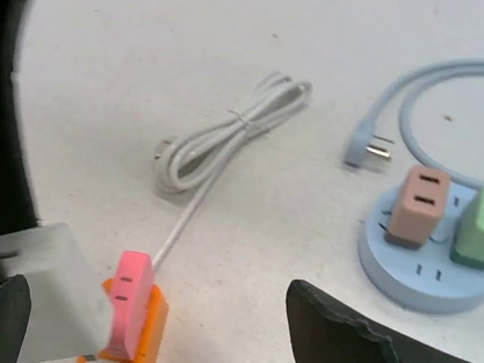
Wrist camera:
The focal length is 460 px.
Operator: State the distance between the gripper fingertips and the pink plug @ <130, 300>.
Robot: 13.5 centimeters.
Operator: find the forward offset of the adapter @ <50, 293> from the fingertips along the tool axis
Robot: 1.9 centimeters.
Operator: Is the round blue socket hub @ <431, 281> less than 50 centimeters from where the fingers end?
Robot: Yep.
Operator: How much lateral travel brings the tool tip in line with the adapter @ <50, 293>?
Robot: Left: 4.5 centimeters.
